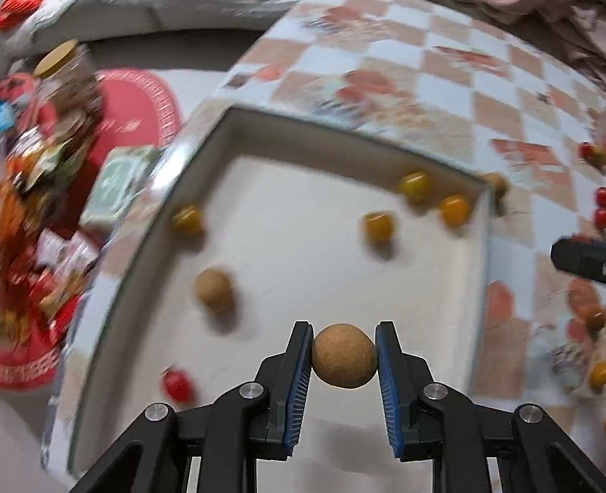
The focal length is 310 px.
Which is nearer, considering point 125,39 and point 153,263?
point 153,263

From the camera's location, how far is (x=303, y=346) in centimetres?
10.2

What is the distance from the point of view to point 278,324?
0.191 meters

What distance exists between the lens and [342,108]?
0.895 feet

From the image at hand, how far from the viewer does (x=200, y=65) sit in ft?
3.710

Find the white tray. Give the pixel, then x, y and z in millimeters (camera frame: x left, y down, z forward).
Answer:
[440,289], at (-94, 30, 201)

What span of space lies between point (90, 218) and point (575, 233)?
1.957 feet

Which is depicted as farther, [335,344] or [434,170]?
[434,170]

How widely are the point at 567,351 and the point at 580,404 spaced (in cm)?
5.1

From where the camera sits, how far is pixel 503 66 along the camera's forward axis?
0.325 metres

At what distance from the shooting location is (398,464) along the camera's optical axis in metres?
0.153

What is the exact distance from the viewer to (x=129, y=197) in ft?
1.292

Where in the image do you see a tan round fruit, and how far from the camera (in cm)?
[343,356], 10.4 cm

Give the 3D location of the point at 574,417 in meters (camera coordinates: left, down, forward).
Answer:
(-0.213, 0.141, 0.154)

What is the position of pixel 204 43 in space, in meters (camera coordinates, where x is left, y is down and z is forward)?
(0.487, -0.933, 1.196)

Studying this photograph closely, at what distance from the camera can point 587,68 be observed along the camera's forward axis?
0.510 meters

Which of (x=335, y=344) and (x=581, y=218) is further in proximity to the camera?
(x=581, y=218)

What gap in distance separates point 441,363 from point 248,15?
1.178 meters

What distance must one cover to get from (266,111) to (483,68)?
30.9 cm
